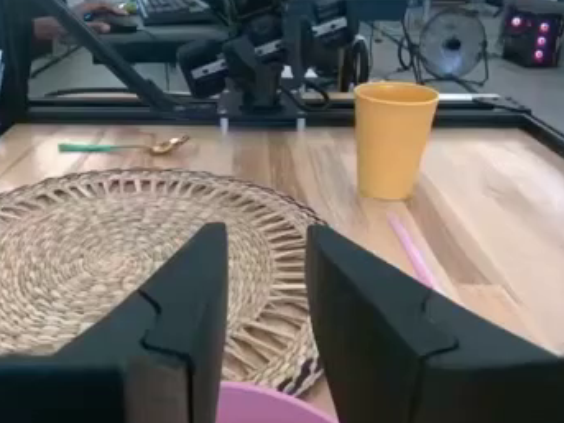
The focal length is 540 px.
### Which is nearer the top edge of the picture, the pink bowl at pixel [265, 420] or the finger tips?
the finger tips

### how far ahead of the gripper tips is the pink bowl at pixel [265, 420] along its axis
6.8 centimeters

